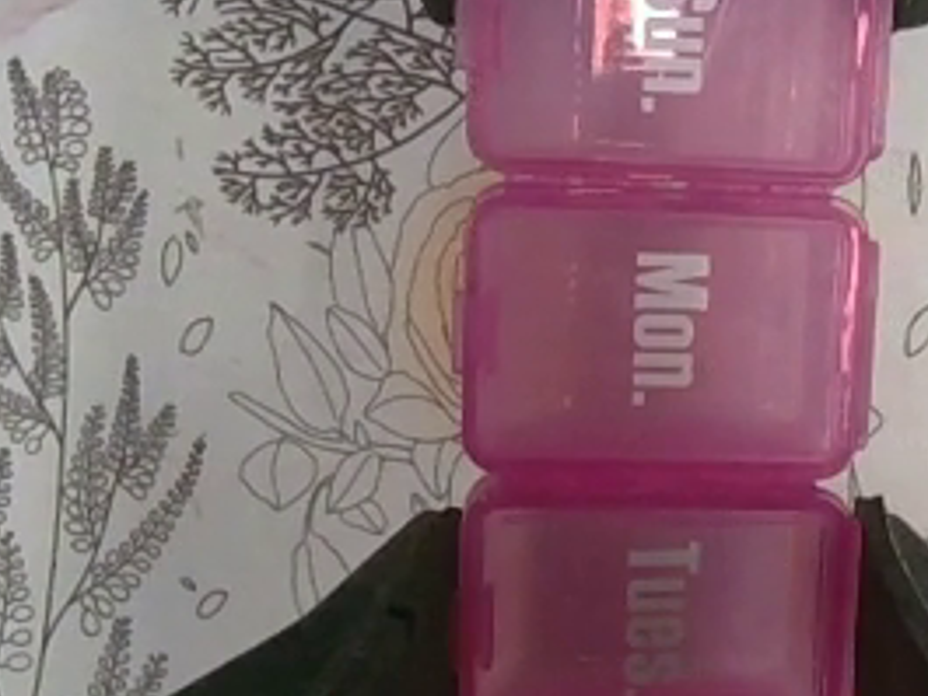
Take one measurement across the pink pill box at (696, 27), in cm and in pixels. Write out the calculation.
True span ≈ 4.0 cm
Opposite edges: (459, 18), (886, 35)
Span in pixels = √((886 − 459)² + (35 − 18)²) = 427 px
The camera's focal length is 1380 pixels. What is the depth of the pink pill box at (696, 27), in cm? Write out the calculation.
Depth = focal length × true span / span in pixels = 1380 × 4.0 / 427 = 12.9 cm
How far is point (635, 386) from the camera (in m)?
0.130
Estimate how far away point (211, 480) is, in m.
0.177
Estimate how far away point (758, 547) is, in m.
0.134
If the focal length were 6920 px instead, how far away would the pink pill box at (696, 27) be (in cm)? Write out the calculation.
Depth = focal length × true span / span in pixels = 6920 × 4.0 / 427 = 64.8 cm
